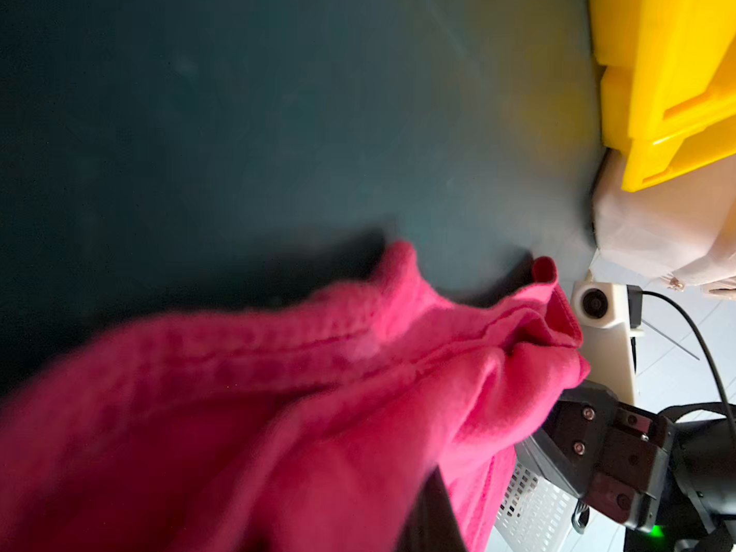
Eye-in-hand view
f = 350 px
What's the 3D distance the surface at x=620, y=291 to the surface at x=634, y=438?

Roughly 8.9 cm in a straight line.

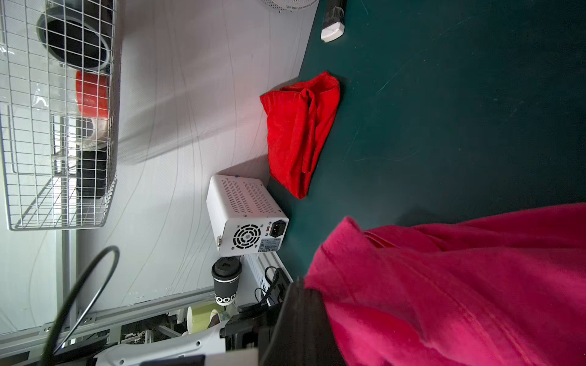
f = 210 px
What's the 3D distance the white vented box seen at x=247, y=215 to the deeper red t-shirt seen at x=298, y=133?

Roughly 18.8 cm in a straight line.

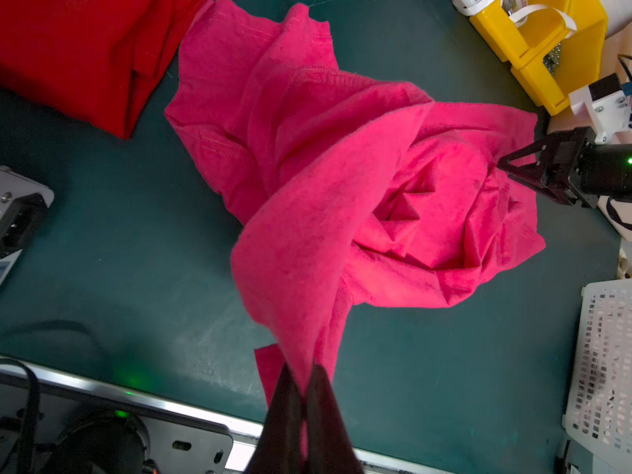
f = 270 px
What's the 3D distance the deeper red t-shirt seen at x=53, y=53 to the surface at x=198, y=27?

Roughly 11.7 cm in a straight line.

